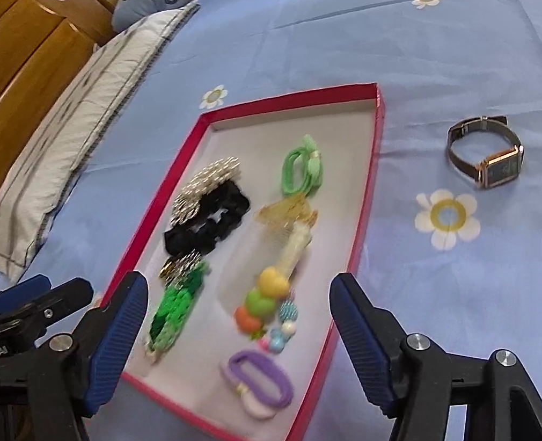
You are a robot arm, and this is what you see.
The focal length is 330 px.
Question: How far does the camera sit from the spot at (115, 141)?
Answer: 516 millimeters

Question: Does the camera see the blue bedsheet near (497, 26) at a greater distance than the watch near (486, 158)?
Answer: yes

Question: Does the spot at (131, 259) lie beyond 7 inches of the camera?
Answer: yes

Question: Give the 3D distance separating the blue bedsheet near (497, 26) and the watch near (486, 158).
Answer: 188 millimeters

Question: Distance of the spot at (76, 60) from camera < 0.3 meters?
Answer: no

